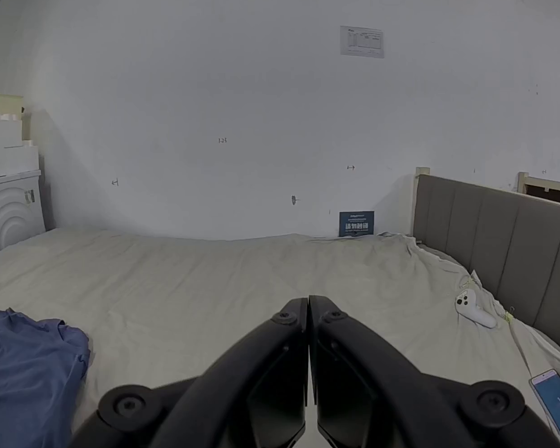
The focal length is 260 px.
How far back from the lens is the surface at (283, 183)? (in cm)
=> 117.6cm
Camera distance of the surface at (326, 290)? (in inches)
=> 28.2in
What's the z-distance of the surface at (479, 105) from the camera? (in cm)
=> 100.5cm
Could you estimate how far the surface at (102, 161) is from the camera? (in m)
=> 1.180m
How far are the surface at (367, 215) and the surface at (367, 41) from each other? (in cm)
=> 87.1cm
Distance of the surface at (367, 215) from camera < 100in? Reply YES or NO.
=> YES
